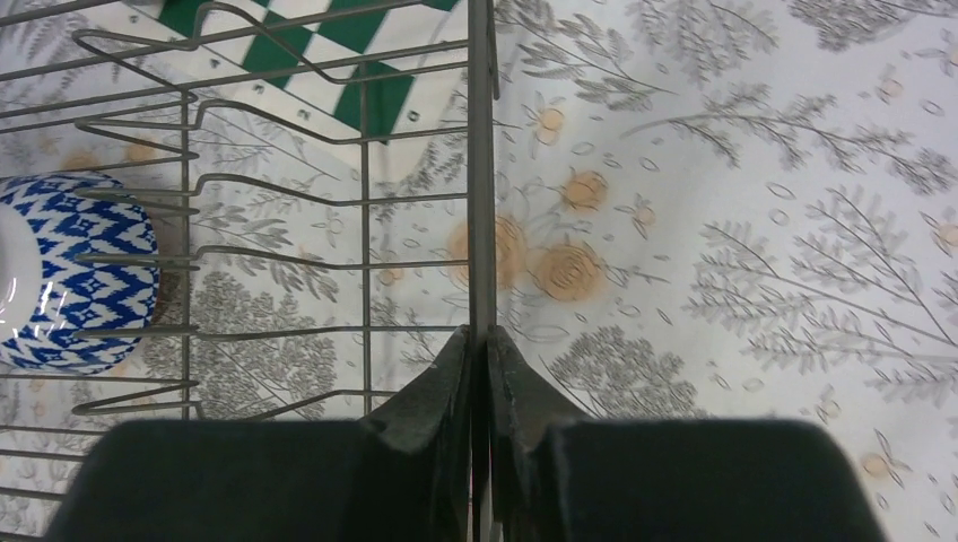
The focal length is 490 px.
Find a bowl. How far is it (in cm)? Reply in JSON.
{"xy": [68, 296], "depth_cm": 23.2}
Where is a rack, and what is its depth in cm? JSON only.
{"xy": [171, 202], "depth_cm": 29.3}
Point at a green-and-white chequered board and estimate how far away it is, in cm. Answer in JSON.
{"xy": [307, 101], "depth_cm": 26.9}
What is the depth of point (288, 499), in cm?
3.1
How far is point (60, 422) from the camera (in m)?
0.31
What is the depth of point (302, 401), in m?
0.27
